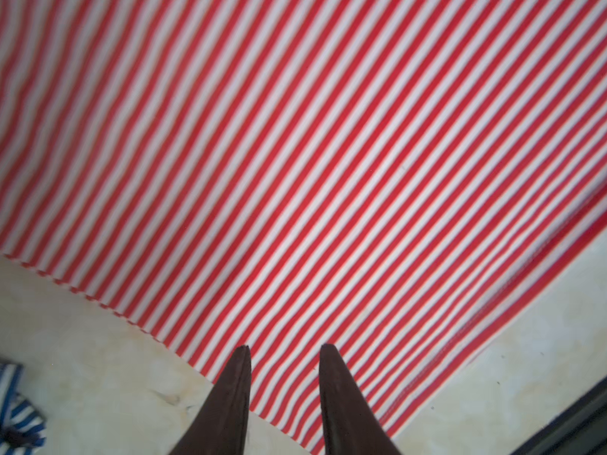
The off-center distance of the striped cloth seen at [289, 176] from the gripper centerline is 7 mm to the right.
The approach depth from the fingertips to the striped cloth seen at [289, 176] is about 72 mm.
